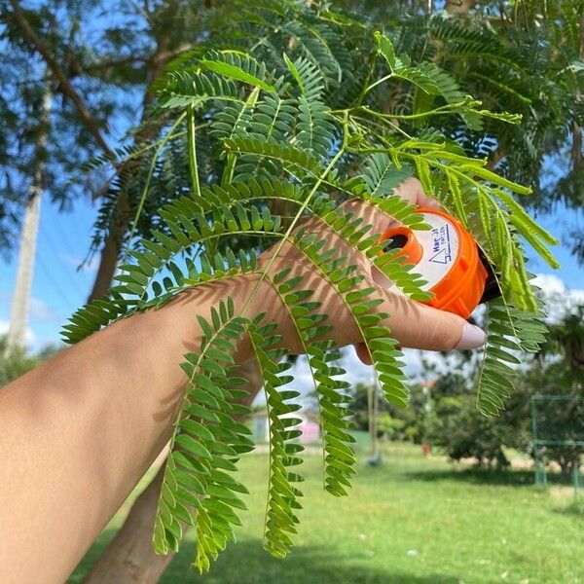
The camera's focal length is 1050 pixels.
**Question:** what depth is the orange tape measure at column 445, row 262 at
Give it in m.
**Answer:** 0.608 meters.

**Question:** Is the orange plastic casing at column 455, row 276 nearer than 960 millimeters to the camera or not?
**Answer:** Yes.

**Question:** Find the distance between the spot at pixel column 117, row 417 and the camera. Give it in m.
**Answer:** 0.551 meters.

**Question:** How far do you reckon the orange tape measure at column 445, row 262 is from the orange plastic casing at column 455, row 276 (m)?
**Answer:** 0.011 meters.

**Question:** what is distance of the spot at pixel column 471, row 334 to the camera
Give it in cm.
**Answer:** 63.0 centimeters.

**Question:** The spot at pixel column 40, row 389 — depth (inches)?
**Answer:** 21.9 inches.

